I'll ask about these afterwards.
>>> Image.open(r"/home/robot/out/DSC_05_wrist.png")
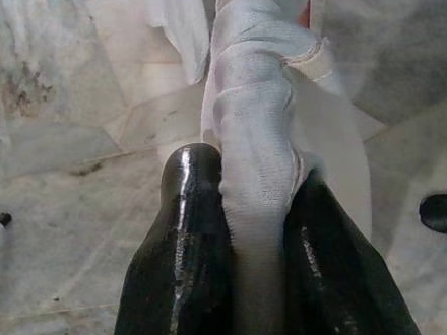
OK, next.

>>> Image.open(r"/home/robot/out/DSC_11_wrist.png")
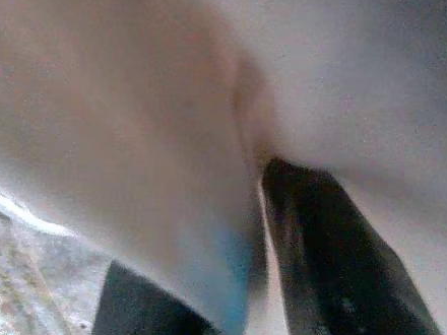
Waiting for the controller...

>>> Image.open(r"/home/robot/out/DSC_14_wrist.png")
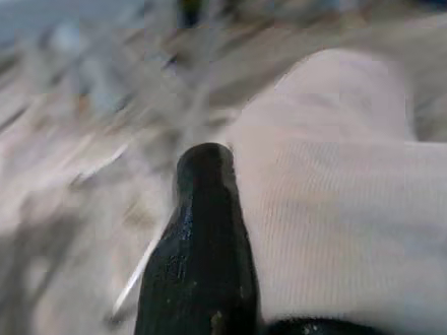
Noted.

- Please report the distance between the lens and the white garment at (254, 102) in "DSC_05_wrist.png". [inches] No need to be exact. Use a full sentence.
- The distance between the lens and the white garment at (254, 102) in "DSC_05_wrist.png" is 3 inches.
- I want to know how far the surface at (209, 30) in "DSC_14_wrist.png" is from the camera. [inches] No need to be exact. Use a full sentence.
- The camera sees the surface at (209, 30) in "DSC_14_wrist.png" at a depth of 27 inches.
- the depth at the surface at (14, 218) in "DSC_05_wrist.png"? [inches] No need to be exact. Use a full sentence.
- The camera sees the surface at (14, 218) in "DSC_05_wrist.png" at a depth of 35 inches.
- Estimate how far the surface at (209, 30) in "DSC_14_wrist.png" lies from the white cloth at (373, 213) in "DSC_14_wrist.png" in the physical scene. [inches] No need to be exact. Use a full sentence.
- The segment joining the white cloth at (373, 213) in "DSC_14_wrist.png" and the surface at (209, 30) in "DSC_14_wrist.png" has a length of 27 inches.
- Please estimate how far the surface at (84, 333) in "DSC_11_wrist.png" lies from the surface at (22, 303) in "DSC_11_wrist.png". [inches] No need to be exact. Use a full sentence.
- Measured in 3D, the distance from the surface at (84, 333) in "DSC_11_wrist.png" to the surface at (22, 303) in "DSC_11_wrist.png" is 6 inches.
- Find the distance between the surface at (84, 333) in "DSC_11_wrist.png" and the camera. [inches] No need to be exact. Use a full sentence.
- The distance from the camera to the surface at (84, 333) in "DSC_11_wrist.png" is 32 inches.
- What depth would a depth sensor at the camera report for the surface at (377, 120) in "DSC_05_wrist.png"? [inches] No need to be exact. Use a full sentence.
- The camera is separated from the surface at (377, 120) in "DSC_05_wrist.png" by 31 inches.
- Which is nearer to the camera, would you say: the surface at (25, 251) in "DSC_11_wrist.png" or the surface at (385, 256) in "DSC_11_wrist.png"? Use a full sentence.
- In the comparison between the surface at (25, 251) in "DSC_11_wrist.png" and the surface at (385, 256) in "DSC_11_wrist.png", the closer to the camera is the surface at (385, 256) in "DSC_11_wrist.png".
